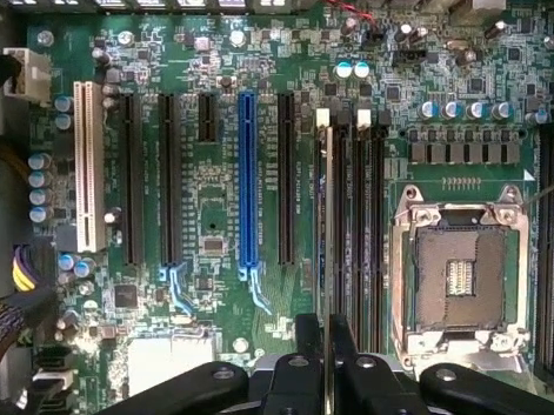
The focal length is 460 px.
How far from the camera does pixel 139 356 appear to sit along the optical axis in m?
0.253

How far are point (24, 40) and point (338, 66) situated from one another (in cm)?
16.5

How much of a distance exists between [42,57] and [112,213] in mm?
86

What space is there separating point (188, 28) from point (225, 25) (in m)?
0.019

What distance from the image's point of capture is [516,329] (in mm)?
257

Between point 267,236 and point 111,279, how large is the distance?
87 millimetres

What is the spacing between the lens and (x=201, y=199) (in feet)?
0.815

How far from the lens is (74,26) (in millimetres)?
239

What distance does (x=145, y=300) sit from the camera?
25.3 cm

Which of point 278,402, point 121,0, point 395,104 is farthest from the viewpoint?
point 395,104

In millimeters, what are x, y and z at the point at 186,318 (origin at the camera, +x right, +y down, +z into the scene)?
(-48, 59, 249)

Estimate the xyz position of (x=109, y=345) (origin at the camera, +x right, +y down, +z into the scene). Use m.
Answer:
(-0.090, 0.074, 0.254)

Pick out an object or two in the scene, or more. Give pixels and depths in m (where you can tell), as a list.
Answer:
- CPU socket (458, 278): 0.253 m
- ram (325, 232)

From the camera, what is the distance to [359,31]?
24.1 centimetres

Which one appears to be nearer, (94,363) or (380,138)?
(380,138)

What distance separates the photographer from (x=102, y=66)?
9.47 inches

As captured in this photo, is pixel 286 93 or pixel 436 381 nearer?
pixel 436 381

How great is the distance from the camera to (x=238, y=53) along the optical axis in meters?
0.242
